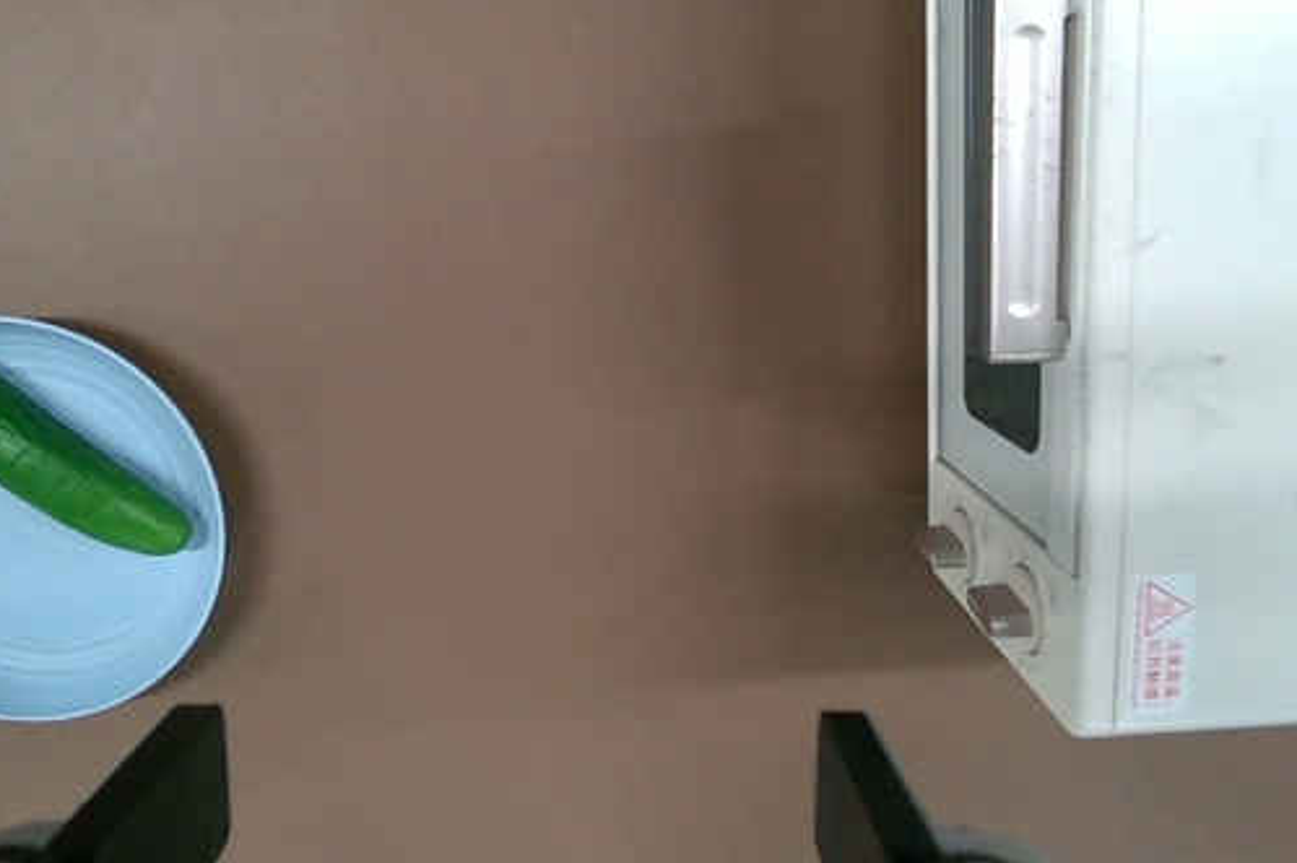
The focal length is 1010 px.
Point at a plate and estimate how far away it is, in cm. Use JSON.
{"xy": [6, 614], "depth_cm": 56.1}
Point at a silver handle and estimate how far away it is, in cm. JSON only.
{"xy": [1027, 1], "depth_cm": 33.4}
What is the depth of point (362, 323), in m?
0.540
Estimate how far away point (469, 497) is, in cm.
55.9
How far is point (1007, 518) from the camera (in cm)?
42.5
